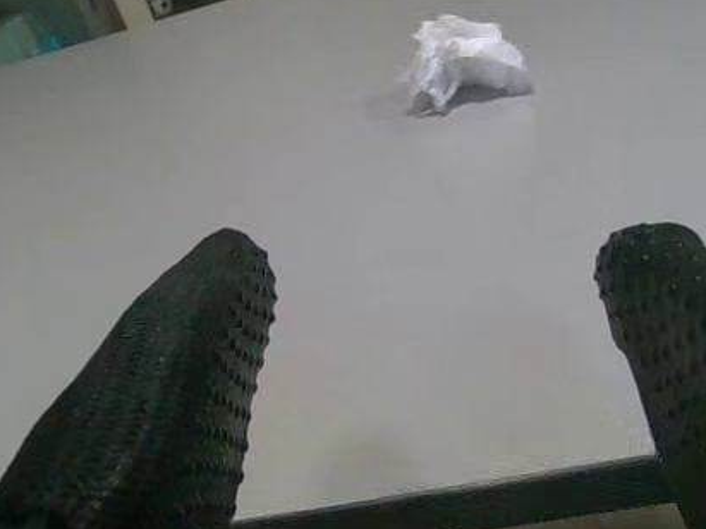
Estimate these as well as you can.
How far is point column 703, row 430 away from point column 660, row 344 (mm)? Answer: approx. 13 millimetres
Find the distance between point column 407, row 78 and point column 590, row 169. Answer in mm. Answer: approx. 119 millimetres
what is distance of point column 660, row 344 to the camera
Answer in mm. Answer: approx. 86 millimetres
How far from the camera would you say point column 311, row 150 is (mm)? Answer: approx. 334 millimetres
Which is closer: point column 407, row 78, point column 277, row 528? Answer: point column 277, row 528
